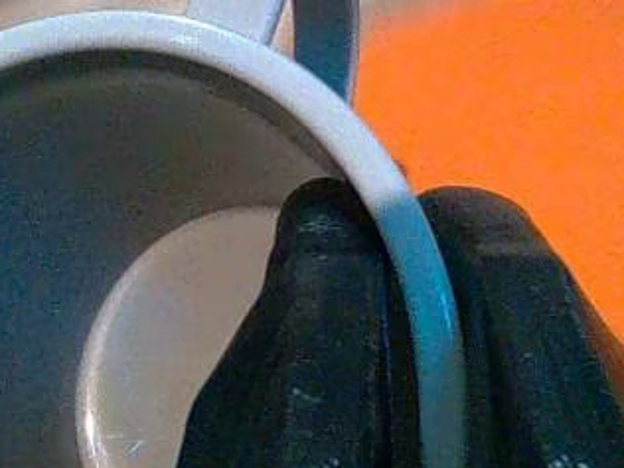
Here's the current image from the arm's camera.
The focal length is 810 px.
The camera's distance to the point at x=107, y=281 is greater than its distance to the point at x=490, y=210 by 2 in.
The camera's distance to the point at x=113, y=235 is greater than its distance to the point at x=445, y=251 by 2 in.
The point at x=336, y=166 has a depth from the camera of 3 in.
Measured from the camera, the point at x=388, y=241 is 3 in away.
The estimated distance from the point at x=113, y=235 to the point at x=297, y=342 is 3 in.
From the point at x=107, y=281 to the point at x=388, y=241 it is 3 in.
